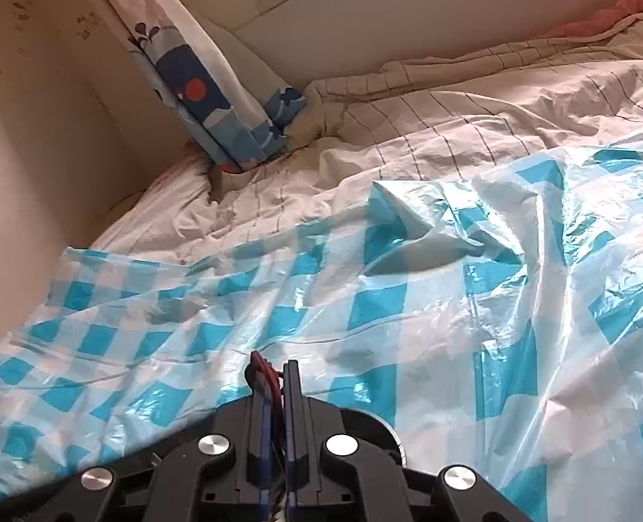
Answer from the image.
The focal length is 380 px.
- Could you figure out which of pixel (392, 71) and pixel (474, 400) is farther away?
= pixel (392, 71)
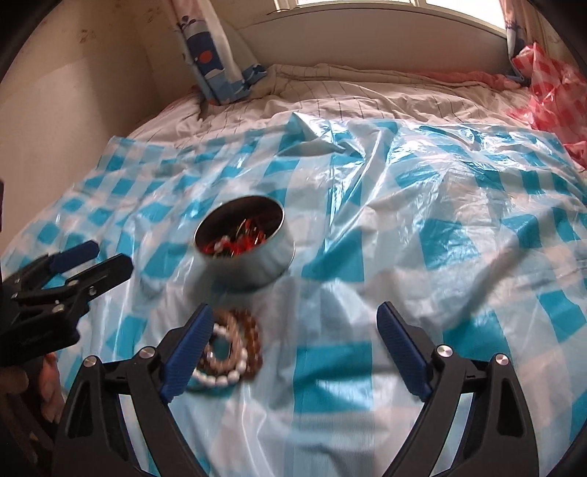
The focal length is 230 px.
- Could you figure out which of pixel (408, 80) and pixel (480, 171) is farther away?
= pixel (408, 80)
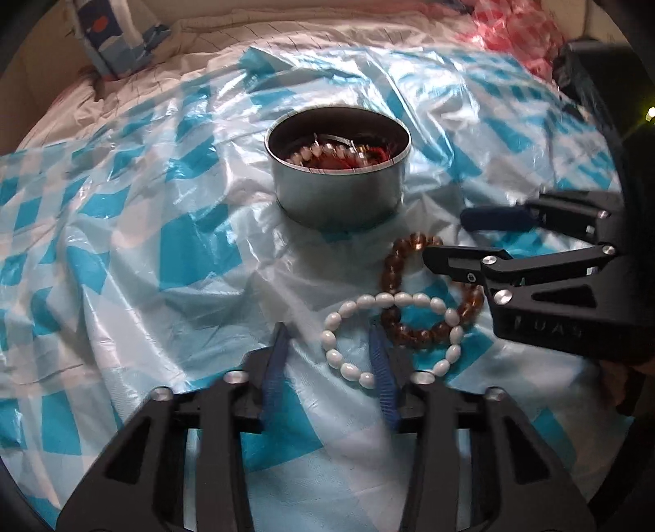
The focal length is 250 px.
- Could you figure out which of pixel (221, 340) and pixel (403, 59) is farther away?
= pixel (403, 59)
